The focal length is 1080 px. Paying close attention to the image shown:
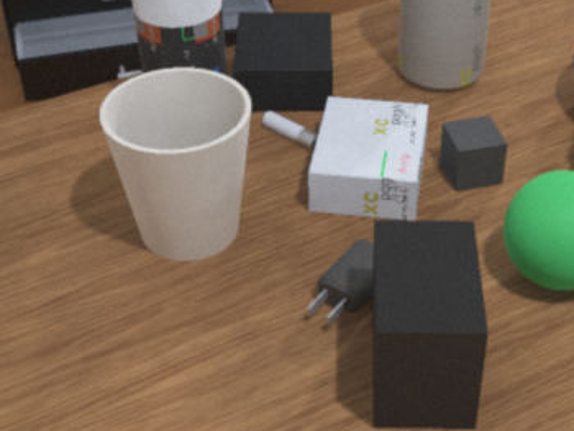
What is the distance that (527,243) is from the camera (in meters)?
0.571

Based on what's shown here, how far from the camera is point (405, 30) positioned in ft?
2.438

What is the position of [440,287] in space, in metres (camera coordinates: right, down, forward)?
(0.073, 0.034, 0.510)

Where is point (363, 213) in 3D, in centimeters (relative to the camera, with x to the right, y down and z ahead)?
(4.6, -0.1, 65.6)

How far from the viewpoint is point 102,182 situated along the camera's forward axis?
691 millimetres

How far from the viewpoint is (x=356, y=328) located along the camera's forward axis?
586 mm

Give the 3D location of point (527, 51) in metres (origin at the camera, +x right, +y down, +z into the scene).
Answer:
(0.180, -0.123, 0.799)

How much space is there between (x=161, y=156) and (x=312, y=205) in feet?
0.404

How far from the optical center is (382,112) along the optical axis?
2.257 ft

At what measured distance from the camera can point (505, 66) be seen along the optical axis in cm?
78.4

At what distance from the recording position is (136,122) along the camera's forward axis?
0.631 m

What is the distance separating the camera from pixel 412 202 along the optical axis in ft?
2.111

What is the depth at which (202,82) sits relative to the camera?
62.9cm
